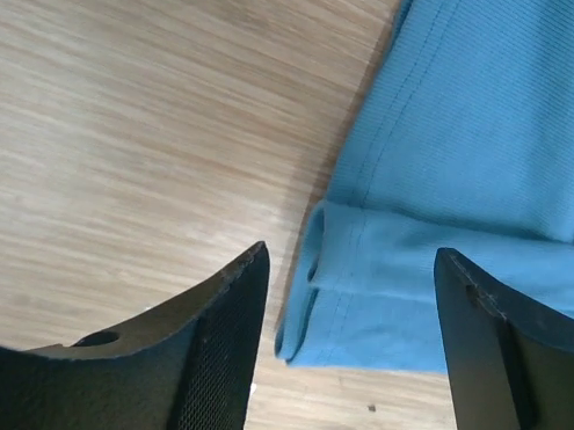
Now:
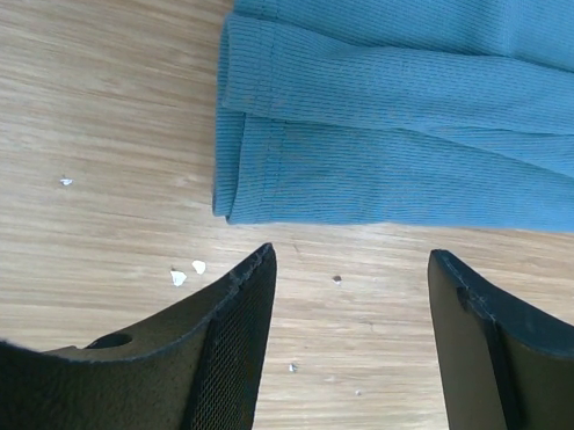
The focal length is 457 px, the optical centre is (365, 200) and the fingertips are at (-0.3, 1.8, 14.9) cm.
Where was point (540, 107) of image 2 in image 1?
out of view
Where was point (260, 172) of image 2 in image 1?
[325, 328]
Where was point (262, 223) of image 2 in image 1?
[318, 366]
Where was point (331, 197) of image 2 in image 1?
[382, 350]
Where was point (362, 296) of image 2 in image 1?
[391, 424]
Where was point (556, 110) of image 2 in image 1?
out of view
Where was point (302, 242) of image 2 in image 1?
[346, 376]
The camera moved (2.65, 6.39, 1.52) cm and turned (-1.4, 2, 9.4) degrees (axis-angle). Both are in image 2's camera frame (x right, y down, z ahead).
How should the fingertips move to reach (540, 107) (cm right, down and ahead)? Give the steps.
Same point in image 1: out of view, so can't triangulate
Depth ≈ 21.0 cm
Right of the camera = (x − centre x) × depth / focal length = (540 − 365) × 21.0 / 457 = 8.0 cm
Down from the camera = (y − centre y) × depth / focal length = (107 − 200) × 21.0 / 457 = -4.3 cm
From the fingertips = (right, down, depth) − fingertips = (8.0, -4.3, 21.0) − (-0.3, 1.8, 14.9) = (8.3, -6.1, 6.1) cm
Would the fingertips close on that exact spot? no
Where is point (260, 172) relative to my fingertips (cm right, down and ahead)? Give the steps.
Same point in image 1: (325, 328)
Lens distortion: small
Without the rotation = (325, 328) rotated by (1.4, -2, -9.4) degrees = (330, 323)
Parallax in y = 323 − 172 = 151 px
Pixels from centre = 323 − 200 = 123 px
Depth = (focal length × move down − pixels from centre × move ahead) / parallax = (457 × 6.39 − 123 × 1.52) / 151 = (2920.23 − 186.96) / 151 = 2733.27 / 151 = 18.1 cm
Right of the camera = (x − centre x) × depth / focal length = (260 − 365) × 18.1 / 457 = -4.2 cm
Down from the camera = (y − centre y) × depth / focal length = (172 − 200) × 18.1 / 457 = -1.1 cm
From the fingertips = (right, down, depth) − fingertips = (-4.2, -1.1, 18.1) − (-0.3, 1.8, 14.9) = (-3.9, -2.9, 3.2) cm
Would the fingertips close on that exact spot? no
